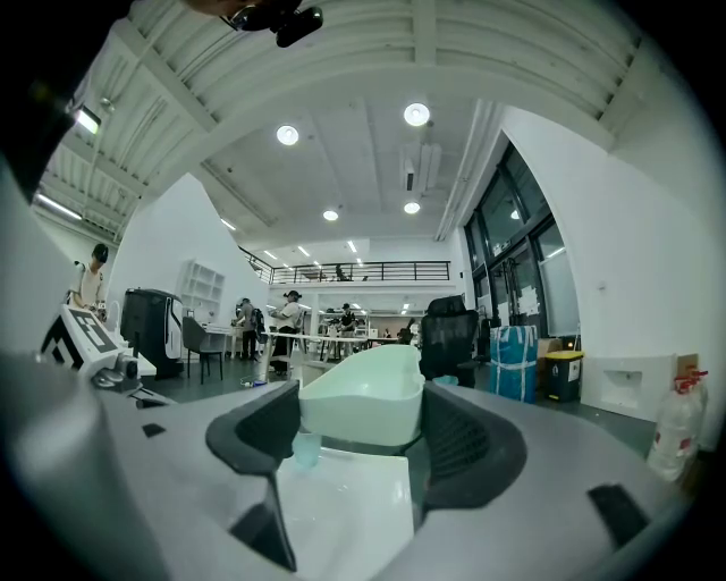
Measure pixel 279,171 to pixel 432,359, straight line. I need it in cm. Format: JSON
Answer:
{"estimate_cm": 575.0}
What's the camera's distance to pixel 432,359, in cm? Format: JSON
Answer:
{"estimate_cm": 129.8}
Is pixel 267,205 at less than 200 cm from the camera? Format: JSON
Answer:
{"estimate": false}
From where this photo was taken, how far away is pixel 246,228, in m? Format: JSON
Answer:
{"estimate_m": 6.135}
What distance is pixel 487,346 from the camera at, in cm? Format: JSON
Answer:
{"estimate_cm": 351.1}
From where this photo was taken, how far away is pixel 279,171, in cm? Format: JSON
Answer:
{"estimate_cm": 397.7}
